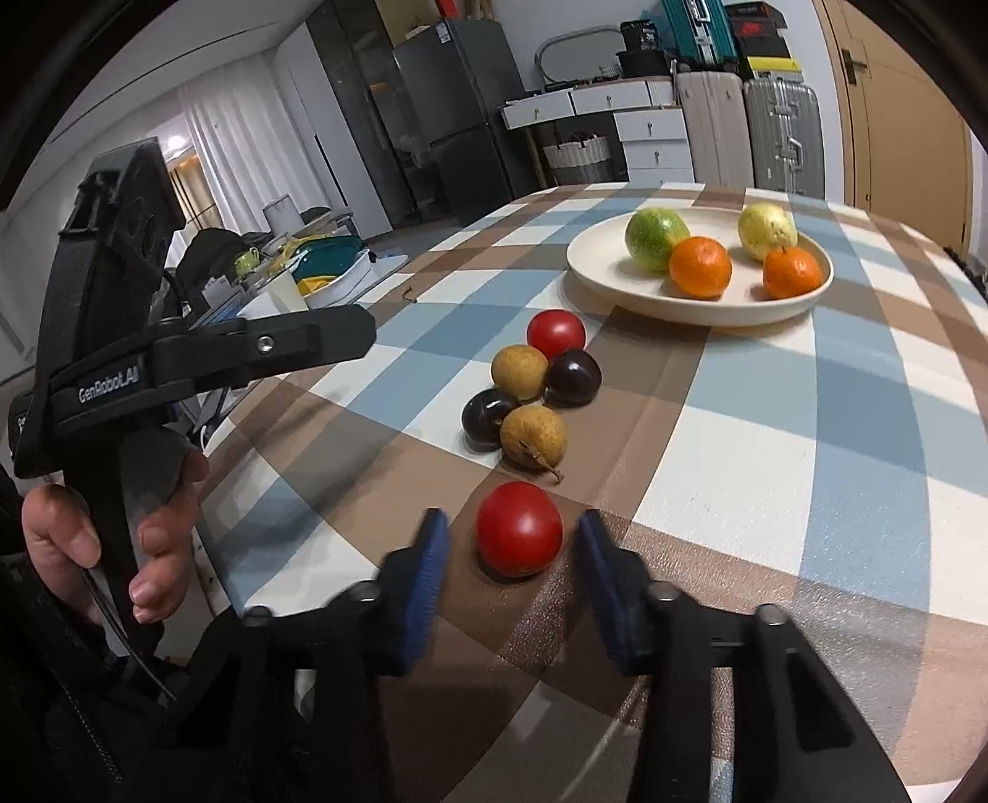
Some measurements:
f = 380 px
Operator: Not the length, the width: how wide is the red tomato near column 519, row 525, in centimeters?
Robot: 2.8 cm.
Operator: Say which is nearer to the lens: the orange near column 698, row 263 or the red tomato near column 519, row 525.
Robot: The red tomato.
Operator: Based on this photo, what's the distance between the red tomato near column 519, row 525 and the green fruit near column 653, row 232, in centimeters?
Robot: 21.1 cm.
